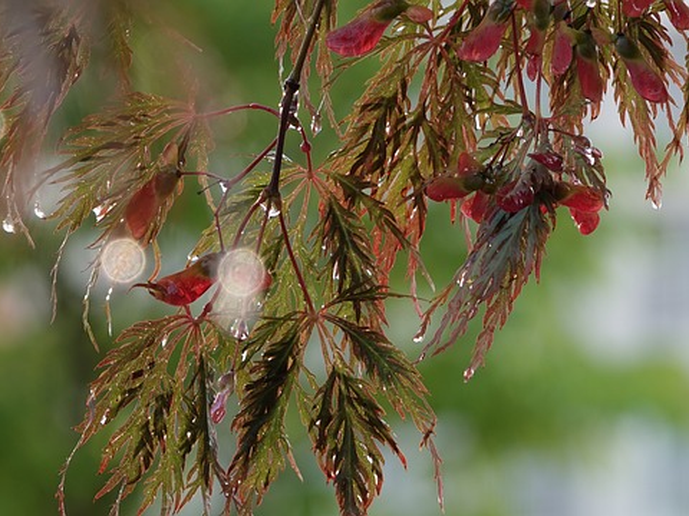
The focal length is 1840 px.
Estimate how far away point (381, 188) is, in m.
0.439
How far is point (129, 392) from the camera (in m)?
0.414
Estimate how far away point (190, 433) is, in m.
0.410
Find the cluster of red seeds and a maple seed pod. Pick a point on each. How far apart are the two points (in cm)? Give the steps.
Cluster of red seeds: pixel (517, 191), depth ~ 38.8 cm
Maple seed pod: pixel (185, 281), depth ~ 41.3 cm
Offset across the image ~ 7.5 cm
Depth offset = 41.3 - 38.8 = 2.5 cm
Straight-line distance = sqrt(offset across the image**2 + depth offset**2) = sqrt(7.5**2 + 2.5**2) = 7.9 cm
